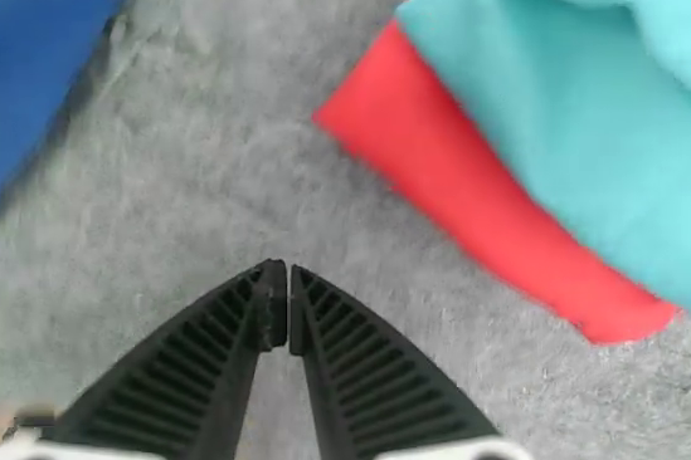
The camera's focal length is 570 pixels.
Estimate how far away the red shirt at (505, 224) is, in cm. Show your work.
Actual size ≈ 14.0 cm
Endpoints: (353, 70), (620, 340)
Size in pixels = √((620 - 353)² + (340 - 70)²) = 380 px
Distance from the camera = focal length × actual size / size in pixels = 570 × 14.0 / 380 = 21.0 cm
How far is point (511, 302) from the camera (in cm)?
25.9
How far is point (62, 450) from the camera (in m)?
0.074
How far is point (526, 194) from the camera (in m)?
0.199
